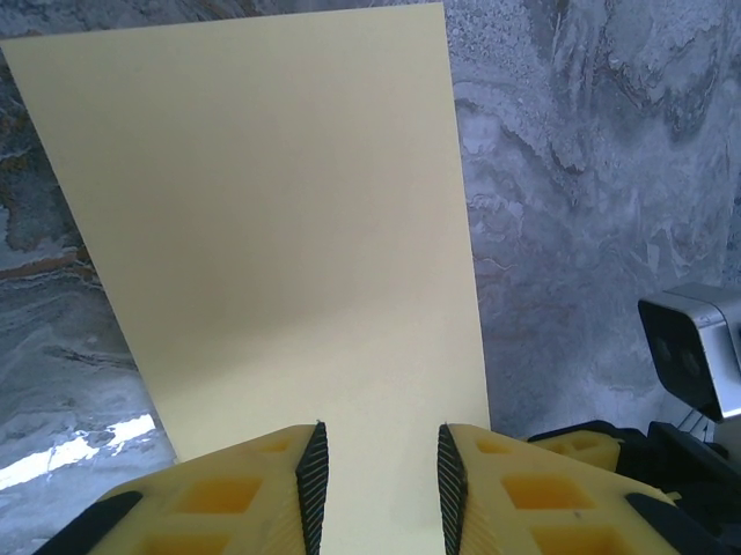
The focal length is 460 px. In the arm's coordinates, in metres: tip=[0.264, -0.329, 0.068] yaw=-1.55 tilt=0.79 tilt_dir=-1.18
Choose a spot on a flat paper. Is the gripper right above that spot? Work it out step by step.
Flat paper: at (266, 208)
Where the gripper would land: (257, 374)
Error right in the picture ≈ 0.005 m
Error up in the picture ≈ 0.048 m
Picture right, in the arm's axes = (cos(yaw), sin(yaw)) = (cos(-1.55), sin(-1.55)) = (0.021, -1.000)
Picture up, in the arm's axes = (-sin(yaw), cos(yaw)) = (1.000, 0.021)
Move = error right × picture right + error up × picture up = 0.005 × (0.021, -1.000) + 0.048 × (1.000, 0.021) = (0.048, -0.004) m
Goal = tip + move = (0.264, -0.329) + (0.048, -0.004) = (0.312, -0.333) m
Length of the move = √(0.048² + (-0.004)²) = 0.048 m
Lined up (within 0.02 m)? 0.048 ≥ 0.02, so no
